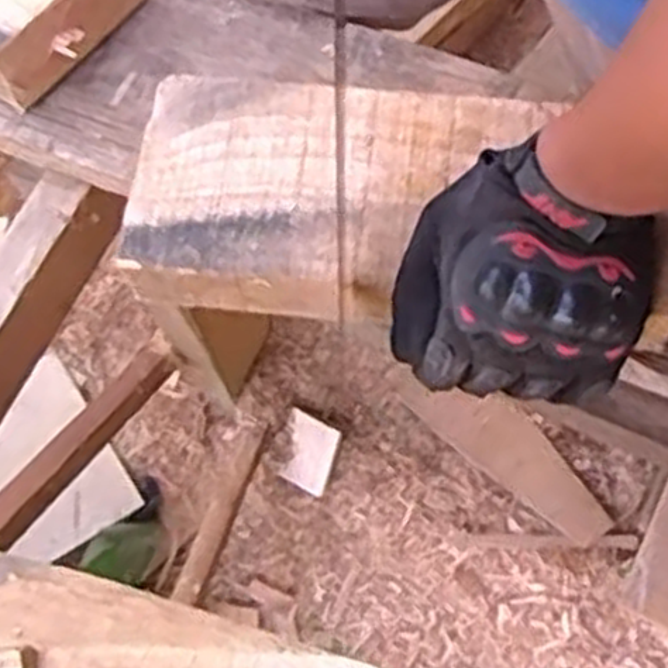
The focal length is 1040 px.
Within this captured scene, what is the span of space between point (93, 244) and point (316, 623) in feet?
2.547

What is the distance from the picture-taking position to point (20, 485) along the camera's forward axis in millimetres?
945

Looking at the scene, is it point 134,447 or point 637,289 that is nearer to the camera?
point 637,289

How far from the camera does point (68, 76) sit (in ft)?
2.128

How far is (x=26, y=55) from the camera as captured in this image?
603 mm

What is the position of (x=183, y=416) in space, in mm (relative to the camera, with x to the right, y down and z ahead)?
(-186, 101, 1297)

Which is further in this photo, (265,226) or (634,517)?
(634,517)

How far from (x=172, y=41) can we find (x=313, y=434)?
2.181 feet

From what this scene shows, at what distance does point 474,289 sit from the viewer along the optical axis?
19.32 inches

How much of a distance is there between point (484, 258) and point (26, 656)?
0.978 feet

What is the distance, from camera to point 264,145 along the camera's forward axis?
21.98 inches

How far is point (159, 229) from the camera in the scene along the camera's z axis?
1.785 ft

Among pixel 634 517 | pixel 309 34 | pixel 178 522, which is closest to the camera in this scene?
pixel 309 34

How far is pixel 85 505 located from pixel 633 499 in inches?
25.76

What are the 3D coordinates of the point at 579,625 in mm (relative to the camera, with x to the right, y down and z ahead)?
(276, 324, 1198)

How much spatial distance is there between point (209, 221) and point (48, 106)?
17.2 cm

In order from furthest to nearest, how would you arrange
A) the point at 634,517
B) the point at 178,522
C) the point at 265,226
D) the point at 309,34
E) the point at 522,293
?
the point at 178,522 > the point at 634,517 > the point at 309,34 > the point at 265,226 > the point at 522,293

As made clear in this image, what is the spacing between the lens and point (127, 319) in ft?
4.232

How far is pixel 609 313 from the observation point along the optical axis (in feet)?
1.615

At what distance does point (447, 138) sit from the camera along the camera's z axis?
554 millimetres

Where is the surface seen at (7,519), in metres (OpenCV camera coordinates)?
(-0.285, 0.160, 0.921)

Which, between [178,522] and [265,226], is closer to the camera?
[265,226]

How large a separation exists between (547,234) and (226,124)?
0.190 metres
